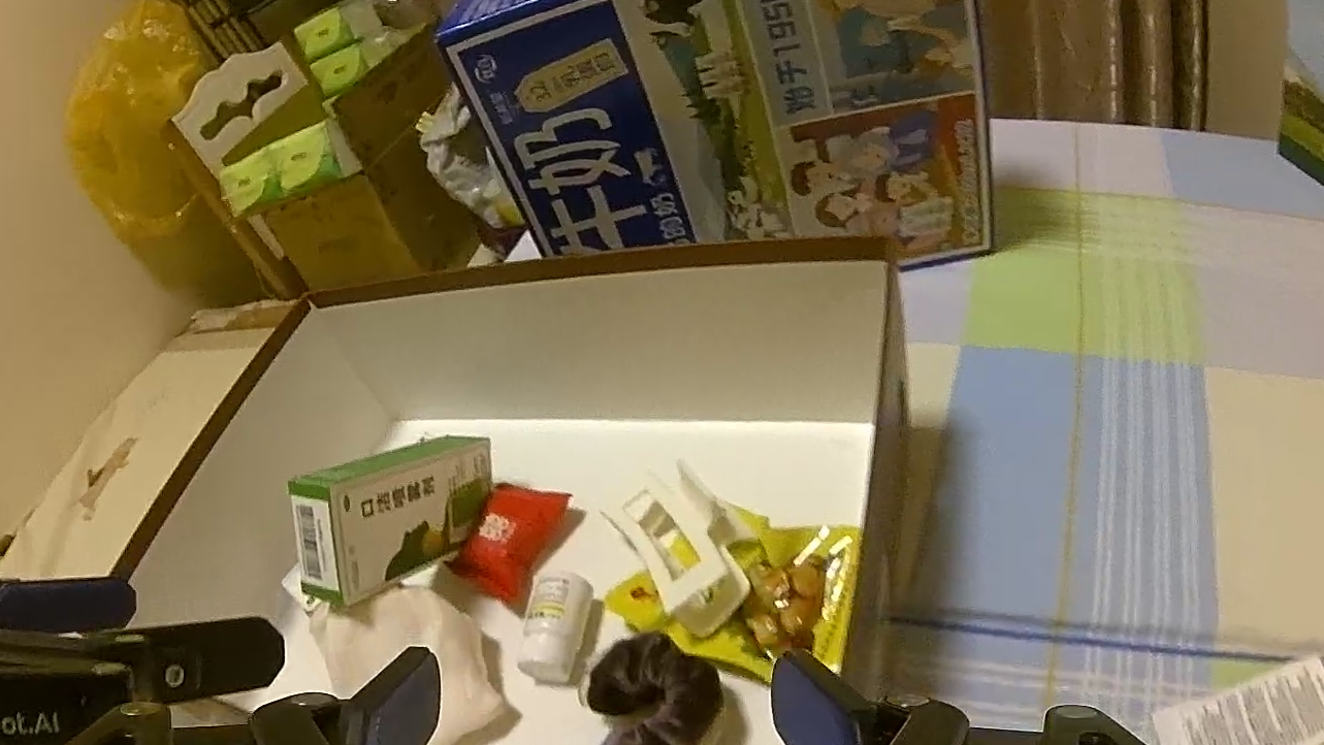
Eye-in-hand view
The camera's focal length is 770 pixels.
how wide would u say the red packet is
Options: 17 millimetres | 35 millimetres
35 millimetres

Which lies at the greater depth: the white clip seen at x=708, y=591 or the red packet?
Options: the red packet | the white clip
the red packet

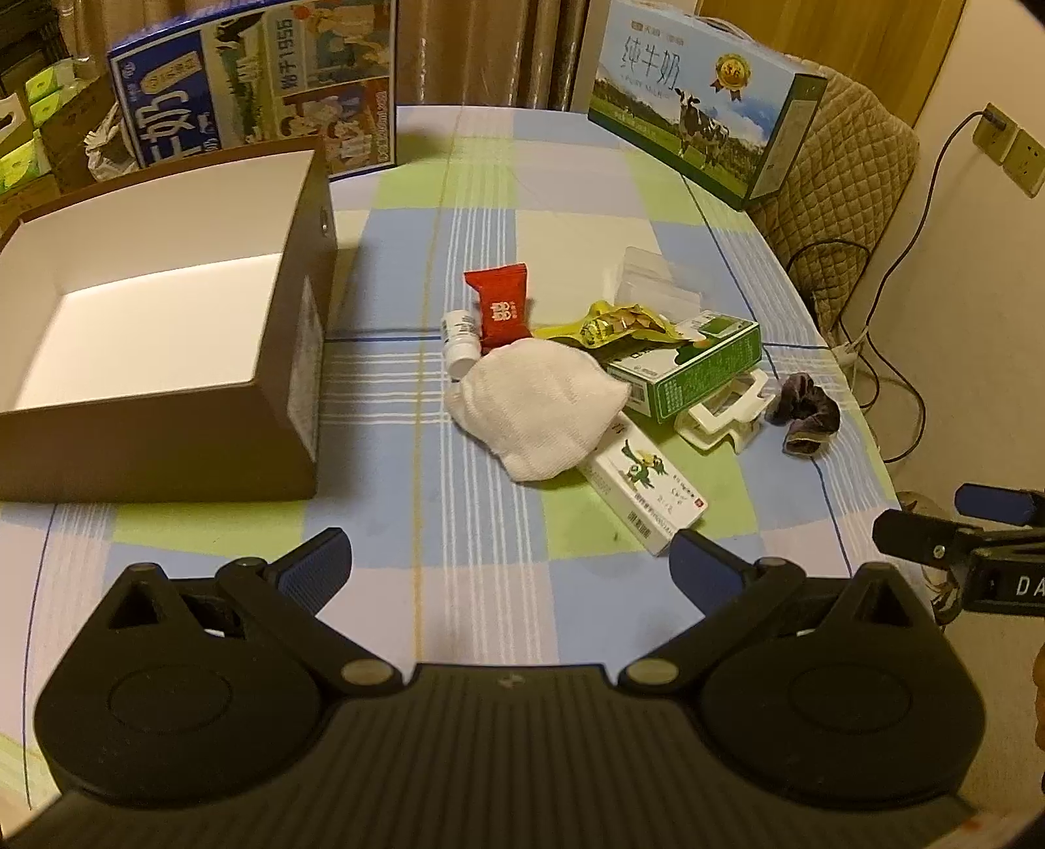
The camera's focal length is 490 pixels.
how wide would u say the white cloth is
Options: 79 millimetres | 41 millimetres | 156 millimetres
79 millimetres

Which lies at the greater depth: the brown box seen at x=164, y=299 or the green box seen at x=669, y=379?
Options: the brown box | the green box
the brown box

